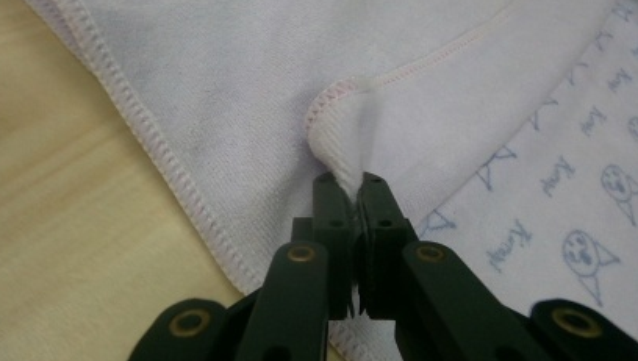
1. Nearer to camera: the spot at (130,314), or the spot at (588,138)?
The spot at (130,314) is nearer the lens.
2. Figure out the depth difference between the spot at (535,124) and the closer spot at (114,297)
That's about 10.2 centimetres.
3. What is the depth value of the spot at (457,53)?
19.2 centimetres.
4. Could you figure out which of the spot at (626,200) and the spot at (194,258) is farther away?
Looks like the spot at (626,200).
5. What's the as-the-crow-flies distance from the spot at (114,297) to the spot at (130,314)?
Straight line: 0.6 centimetres.
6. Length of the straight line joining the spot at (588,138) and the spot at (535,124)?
About 4.1 centimetres, straight-line.
